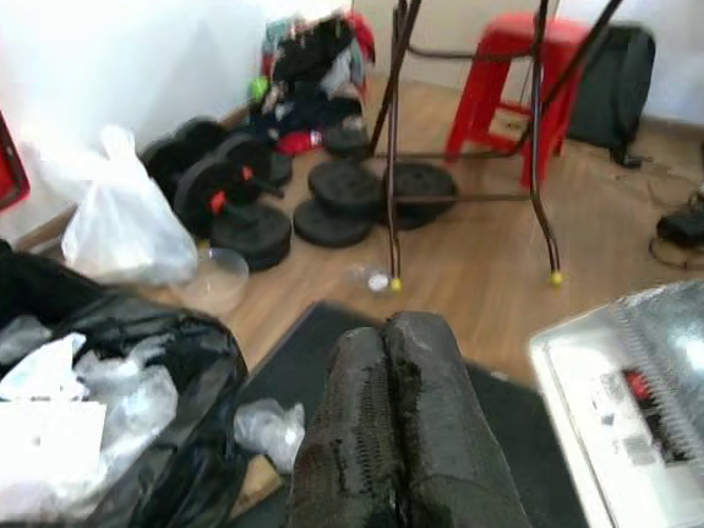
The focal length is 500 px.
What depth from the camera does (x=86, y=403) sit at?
67.7cm

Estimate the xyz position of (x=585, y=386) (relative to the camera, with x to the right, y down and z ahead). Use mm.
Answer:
(326, 171, 694)

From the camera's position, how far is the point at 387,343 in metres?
0.084

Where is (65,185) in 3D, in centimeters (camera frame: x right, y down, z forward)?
(-60.4, -16.6, 105.8)

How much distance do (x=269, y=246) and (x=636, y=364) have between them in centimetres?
79.2

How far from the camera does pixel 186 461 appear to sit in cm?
67.9

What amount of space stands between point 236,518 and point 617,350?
1.994ft

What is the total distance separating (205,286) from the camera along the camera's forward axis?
1139mm

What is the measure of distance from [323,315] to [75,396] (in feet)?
1.721

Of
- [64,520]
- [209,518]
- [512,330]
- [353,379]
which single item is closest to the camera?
[353,379]

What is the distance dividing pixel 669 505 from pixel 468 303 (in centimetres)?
63.9

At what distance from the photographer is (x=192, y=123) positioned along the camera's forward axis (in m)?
1.347

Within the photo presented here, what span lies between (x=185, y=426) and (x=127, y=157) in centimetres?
66.1

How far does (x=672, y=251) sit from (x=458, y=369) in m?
1.611

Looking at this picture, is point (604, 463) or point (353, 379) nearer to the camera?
point (353, 379)

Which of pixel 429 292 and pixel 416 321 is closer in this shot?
pixel 416 321

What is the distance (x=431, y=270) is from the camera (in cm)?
125.5

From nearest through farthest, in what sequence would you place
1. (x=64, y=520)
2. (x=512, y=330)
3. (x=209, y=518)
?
(x=64, y=520) < (x=209, y=518) < (x=512, y=330)

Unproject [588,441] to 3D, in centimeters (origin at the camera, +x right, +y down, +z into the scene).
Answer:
(30.7, 23.0, 64.7)

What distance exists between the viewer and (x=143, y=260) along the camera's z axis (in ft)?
3.592

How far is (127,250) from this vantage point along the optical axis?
3.554ft

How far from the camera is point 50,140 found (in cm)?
113.0
